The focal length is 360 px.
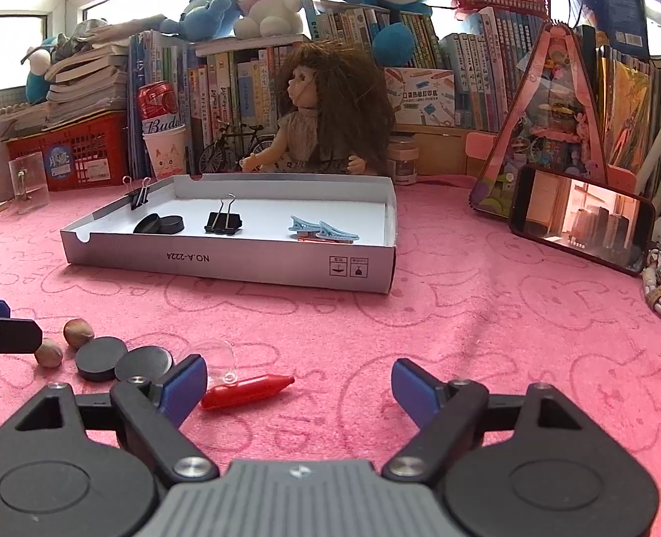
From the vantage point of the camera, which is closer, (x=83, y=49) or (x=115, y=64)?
(x=115, y=64)

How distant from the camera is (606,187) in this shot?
0.30 metres

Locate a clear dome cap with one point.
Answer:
(214, 353)

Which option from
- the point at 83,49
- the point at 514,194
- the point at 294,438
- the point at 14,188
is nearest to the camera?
the point at 294,438

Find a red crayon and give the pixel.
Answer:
(246, 388)

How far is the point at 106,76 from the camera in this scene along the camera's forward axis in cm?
54.0

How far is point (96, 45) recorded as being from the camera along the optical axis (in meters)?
0.59

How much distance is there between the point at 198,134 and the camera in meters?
0.64

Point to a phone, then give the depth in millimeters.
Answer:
[580,217], 325 millimeters

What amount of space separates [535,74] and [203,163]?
56.6cm

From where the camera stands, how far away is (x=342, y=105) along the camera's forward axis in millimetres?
462

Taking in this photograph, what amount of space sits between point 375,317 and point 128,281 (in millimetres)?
197

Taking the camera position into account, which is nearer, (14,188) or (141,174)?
(14,188)

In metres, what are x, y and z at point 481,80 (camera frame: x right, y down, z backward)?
(0.261, -0.316, -0.530)

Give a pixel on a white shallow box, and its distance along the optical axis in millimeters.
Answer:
(227, 264), 267 millimeters

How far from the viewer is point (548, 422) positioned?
7.6cm

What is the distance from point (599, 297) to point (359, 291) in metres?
0.21

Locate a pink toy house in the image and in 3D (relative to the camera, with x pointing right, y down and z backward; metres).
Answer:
(553, 120), at (0.261, -0.169, -0.346)

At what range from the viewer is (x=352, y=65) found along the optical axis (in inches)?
17.79

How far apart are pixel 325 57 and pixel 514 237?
0.34 meters

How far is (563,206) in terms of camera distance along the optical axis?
0.34 metres

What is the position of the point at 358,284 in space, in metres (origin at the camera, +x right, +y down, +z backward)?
(0.019, 0.011, -0.259)
